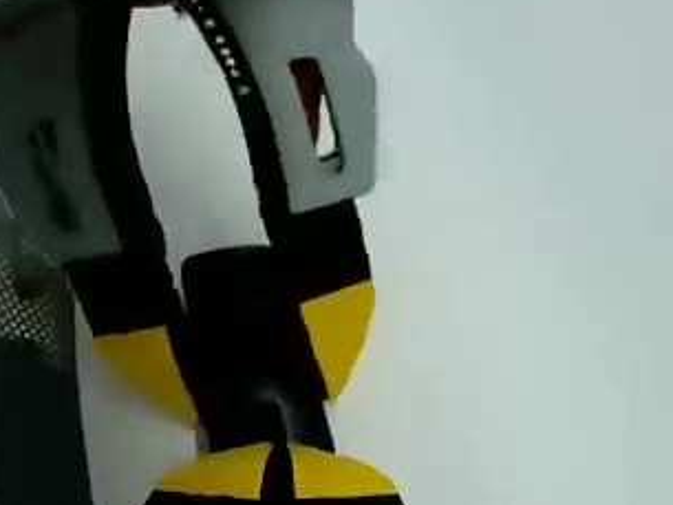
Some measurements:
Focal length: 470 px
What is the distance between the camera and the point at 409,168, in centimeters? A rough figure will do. Approx. 21 centimeters
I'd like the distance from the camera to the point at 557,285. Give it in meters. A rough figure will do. Approx. 0.19 meters
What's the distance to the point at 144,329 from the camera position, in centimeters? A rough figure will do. Approx. 12 centimeters
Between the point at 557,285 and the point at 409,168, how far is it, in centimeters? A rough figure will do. Approx. 9 centimeters
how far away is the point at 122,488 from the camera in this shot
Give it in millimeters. Approx. 146 millimeters
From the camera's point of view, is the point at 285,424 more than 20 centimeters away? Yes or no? No
